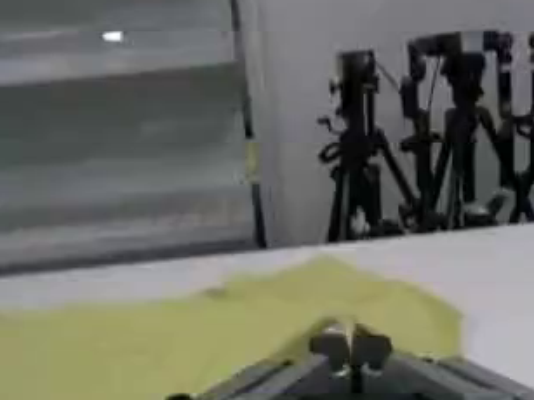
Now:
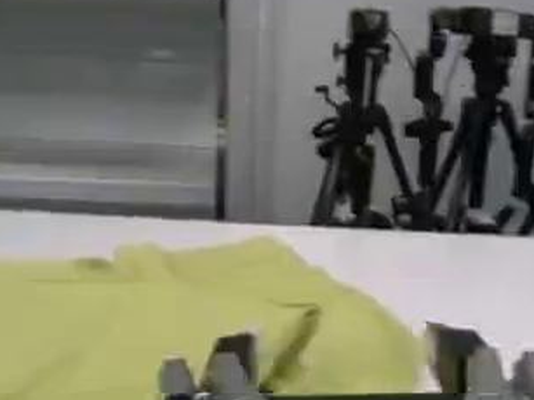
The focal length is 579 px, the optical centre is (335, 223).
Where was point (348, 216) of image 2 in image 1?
[364, 227]
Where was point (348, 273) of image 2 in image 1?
[393, 273]
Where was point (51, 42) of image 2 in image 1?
[79, 116]
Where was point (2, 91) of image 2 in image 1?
[42, 164]
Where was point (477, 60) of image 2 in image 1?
[452, 75]
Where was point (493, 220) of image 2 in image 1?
[486, 209]
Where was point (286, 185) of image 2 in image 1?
[296, 211]
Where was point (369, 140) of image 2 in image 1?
[372, 159]
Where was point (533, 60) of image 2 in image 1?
[500, 67]
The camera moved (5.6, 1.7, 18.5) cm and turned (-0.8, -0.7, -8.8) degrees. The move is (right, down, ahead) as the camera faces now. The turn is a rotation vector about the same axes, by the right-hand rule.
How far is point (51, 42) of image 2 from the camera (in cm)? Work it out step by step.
Same point in image 1: (79, 116)
Lens distortion: small
Corrected for the turn = (79, 116) rotated by (0.8, 0.7, 8.8) degrees = (107, 71)
Disparity in x = 107 - 51 = 56 px
Pixels from centre = 107 - 335 = -228 px
Depth = (focal length * move right - pixels from centre * move ahead) / disparity = (579 * 5.6 - (-228) * 18.5) / 56 = (3242.4 - (-4218)) / 56 = 7460.4 / 56 = 133.2 cm
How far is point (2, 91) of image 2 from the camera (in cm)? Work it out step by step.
Same point in image 1: (42, 164)
Lens distortion: small
Corrected for the turn = (42, 164) rotated by (0.8, 0.7, 8.8) degrees = (63, 113)
Disparity in x = 63 - 2 = 61 px
Pixels from centre = 63 - 335 = -272 px
Depth = (focal length * move right - pixels from centre * move ahead) / disparity = (579 * 5.6 - (-272) * 18.5) / 61 = (3242.4 - (-5032)) / 61 = 8274.4 / 61 = 135.6 cm
